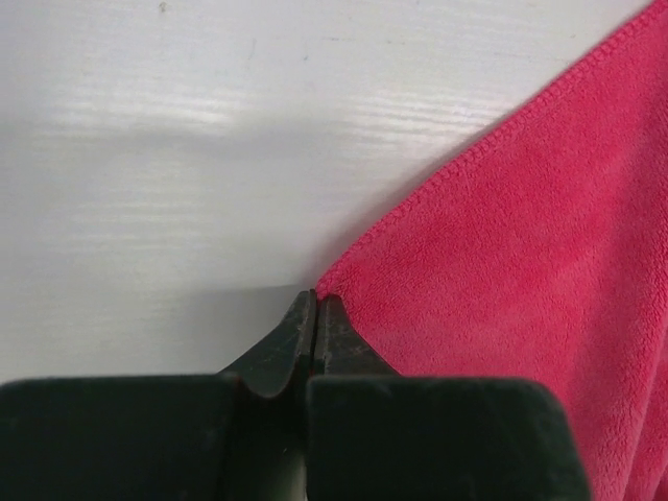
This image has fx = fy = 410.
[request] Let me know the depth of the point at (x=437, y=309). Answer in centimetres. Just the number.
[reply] 15.4
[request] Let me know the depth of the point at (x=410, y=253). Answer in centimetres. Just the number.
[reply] 15.0
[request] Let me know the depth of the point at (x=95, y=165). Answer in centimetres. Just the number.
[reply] 12.8
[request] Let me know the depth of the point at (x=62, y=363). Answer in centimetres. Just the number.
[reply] 14.0
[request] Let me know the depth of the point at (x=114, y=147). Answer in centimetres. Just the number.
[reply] 12.8
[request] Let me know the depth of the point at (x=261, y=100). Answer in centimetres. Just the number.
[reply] 13.3
